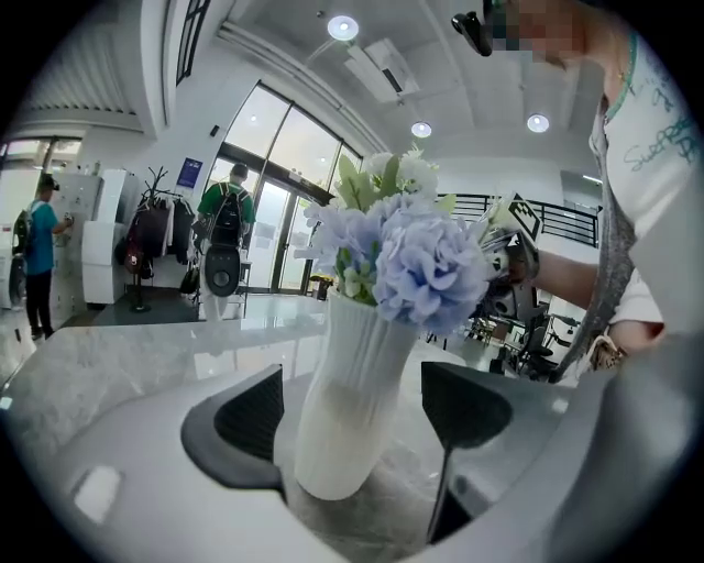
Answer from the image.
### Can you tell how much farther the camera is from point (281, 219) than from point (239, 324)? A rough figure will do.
2.8 meters

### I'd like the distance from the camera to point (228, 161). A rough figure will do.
2.1 meters

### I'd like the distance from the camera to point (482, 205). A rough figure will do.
3.2 meters

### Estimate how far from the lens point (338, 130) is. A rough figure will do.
3.4 meters

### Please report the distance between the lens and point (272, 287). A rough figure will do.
3.4 meters

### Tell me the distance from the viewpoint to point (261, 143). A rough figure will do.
2.4 meters

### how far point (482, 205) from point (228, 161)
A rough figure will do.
5.5 meters

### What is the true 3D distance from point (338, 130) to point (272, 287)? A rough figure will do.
4.3 meters

